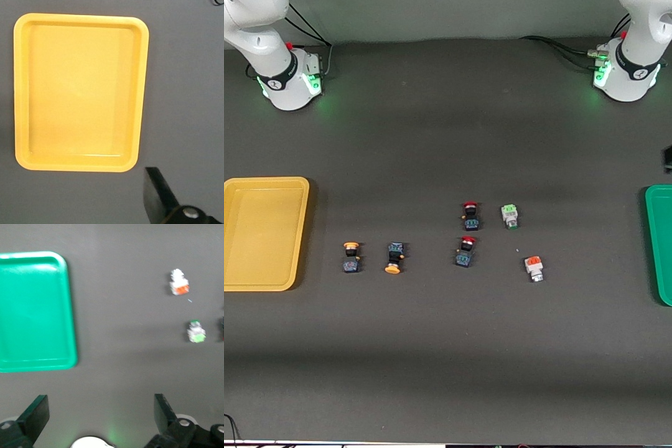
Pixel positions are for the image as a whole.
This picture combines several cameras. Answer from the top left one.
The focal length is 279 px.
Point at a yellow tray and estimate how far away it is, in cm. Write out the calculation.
Pixel: (76, 92)
Edge pixels: (78, 171), (81, 15)
Apparent size = sqrt((81 - 78)^2 + (171 - 15)^2) = 156 px
Real size: about 33.7 cm
Depth = focal length * real size / apparent size = 279 * 33.7 / 156 = 60.3 cm
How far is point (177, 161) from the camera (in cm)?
63.9
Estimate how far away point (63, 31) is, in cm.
56.9
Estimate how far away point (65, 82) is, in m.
0.593
